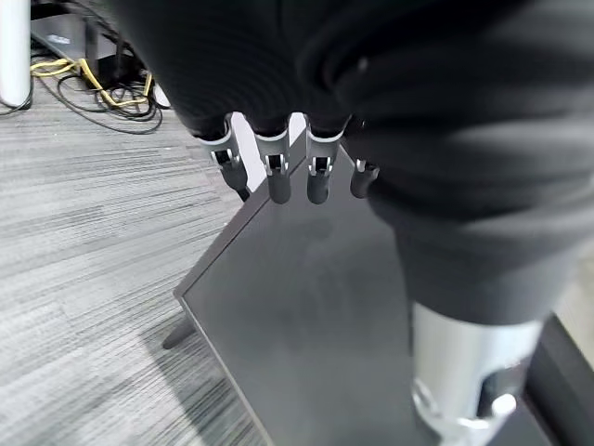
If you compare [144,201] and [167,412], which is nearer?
[167,412]

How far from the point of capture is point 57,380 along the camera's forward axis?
1.784 feet

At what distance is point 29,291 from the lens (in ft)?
1.910

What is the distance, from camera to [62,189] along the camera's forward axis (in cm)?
69.7

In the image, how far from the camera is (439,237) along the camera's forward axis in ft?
0.199

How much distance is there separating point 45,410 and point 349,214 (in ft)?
2.133

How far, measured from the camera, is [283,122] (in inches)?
4.55

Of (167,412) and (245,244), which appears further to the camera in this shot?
(167,412)

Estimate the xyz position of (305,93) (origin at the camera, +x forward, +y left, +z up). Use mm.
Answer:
(73, -1, 37)

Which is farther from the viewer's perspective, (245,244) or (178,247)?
(178,247)

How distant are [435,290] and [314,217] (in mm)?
222

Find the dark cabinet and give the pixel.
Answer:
(306, 315)

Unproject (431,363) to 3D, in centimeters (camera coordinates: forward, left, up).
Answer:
(8.2, -3.6, -3.4)

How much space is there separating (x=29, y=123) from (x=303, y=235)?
0.861m

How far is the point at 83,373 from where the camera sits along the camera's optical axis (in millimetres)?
570

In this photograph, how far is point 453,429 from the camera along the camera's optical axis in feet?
0.296

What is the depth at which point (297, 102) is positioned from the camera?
0.256 feet

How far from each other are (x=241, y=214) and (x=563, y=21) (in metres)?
0.333
